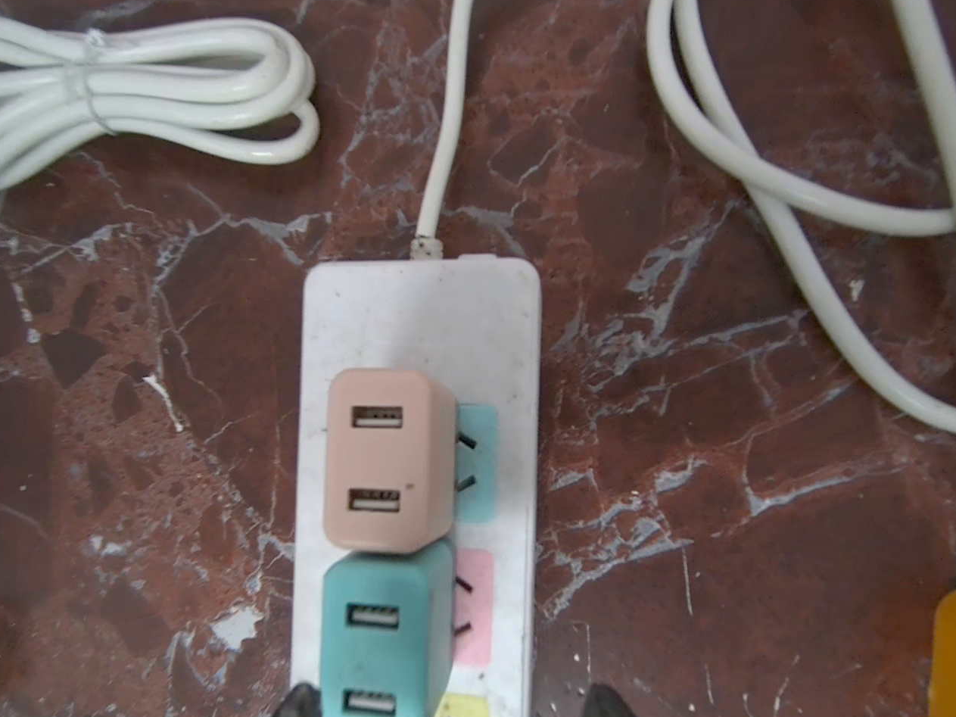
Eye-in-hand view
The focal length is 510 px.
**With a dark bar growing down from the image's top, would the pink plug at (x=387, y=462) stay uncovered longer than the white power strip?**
Yes

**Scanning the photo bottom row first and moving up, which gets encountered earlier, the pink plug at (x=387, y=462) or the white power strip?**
The pink plug

